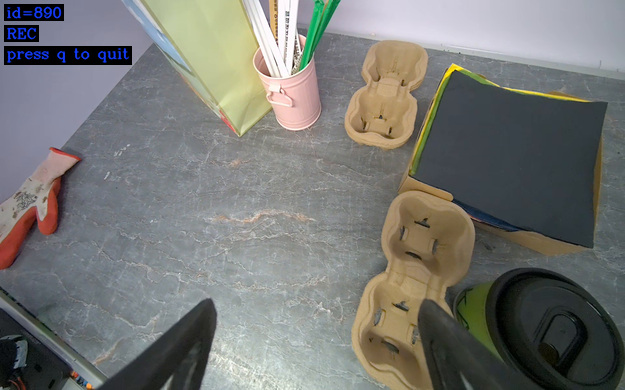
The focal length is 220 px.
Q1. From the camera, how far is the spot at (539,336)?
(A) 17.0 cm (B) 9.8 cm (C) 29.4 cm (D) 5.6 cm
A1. A

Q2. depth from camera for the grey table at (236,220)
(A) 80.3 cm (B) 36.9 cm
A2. B

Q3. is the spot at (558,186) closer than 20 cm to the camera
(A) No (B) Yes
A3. A

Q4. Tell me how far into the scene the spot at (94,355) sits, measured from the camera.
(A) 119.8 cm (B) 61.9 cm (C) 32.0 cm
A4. C

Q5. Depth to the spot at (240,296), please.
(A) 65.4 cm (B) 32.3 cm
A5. B

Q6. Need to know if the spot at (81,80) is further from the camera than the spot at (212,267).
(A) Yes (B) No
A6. A

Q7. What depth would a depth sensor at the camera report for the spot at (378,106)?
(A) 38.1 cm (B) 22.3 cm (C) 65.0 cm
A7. A

